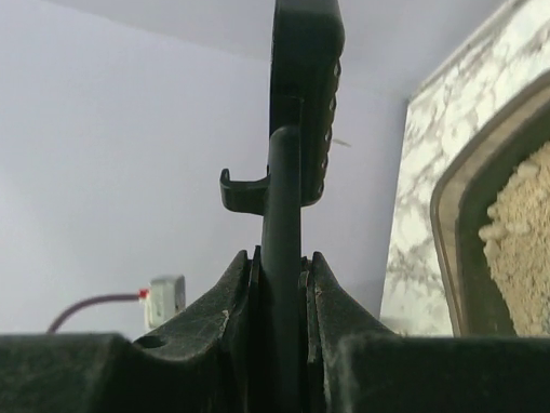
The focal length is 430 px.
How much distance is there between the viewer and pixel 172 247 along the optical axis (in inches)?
31.80

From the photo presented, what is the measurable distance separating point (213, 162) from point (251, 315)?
76.9 cm

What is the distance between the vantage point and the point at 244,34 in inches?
32.78

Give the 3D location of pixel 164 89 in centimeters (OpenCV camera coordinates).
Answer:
(-22.0, -23.5, 86.3)

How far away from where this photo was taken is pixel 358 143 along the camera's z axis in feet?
3.01

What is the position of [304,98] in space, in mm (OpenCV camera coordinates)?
(11, -41, 162)

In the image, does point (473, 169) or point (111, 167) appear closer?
point (473, 169)

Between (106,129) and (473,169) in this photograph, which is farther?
(106,129)

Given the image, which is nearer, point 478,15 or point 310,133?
point 310,133

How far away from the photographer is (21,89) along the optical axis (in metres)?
0.81

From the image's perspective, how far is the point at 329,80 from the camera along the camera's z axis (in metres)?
0.16

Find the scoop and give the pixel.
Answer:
[302, 75]

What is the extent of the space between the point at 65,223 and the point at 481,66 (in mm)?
756

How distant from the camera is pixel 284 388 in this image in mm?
95

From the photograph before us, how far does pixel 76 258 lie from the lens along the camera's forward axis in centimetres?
77.5

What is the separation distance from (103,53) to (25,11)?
16.4cm

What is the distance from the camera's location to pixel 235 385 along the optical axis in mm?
77

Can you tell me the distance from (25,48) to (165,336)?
36.90 inches
